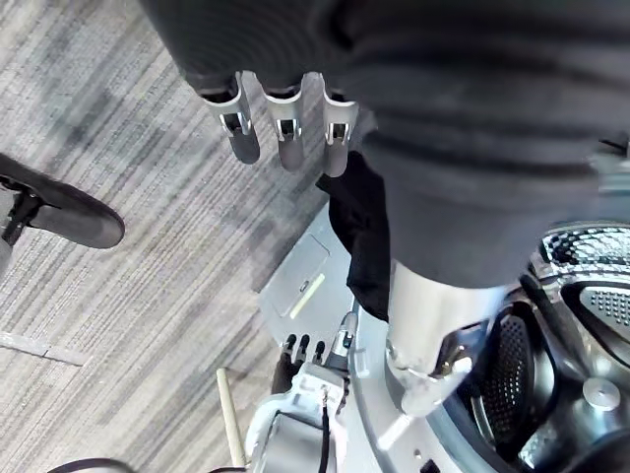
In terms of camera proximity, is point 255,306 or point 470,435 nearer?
point 470,435

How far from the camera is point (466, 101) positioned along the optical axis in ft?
0.180

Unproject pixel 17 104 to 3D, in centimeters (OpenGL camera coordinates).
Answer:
(-37.5, 17.2, -35.9)

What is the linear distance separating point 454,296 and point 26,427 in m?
0.814

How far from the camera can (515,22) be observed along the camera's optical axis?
0.153ft

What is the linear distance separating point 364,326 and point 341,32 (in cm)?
36.4

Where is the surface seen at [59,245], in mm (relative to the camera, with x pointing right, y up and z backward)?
(-396, -1, -447)

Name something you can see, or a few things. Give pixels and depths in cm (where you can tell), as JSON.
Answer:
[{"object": "flat grey plate", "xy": [296, 288], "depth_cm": 51.0}, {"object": "perforated drum", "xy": [576, 339]}]

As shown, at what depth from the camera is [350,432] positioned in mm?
334

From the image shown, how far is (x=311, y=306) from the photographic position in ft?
1.525

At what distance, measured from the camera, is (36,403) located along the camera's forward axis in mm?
529

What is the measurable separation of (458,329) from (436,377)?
3.0 cm

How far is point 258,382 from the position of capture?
732 millimetres

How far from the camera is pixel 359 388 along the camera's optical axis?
34.9 cm

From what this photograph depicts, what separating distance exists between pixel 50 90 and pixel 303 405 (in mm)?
474

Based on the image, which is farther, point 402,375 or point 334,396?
point 334,396

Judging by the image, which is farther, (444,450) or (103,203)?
(103,203)

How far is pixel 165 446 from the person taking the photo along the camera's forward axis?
0.695 metres
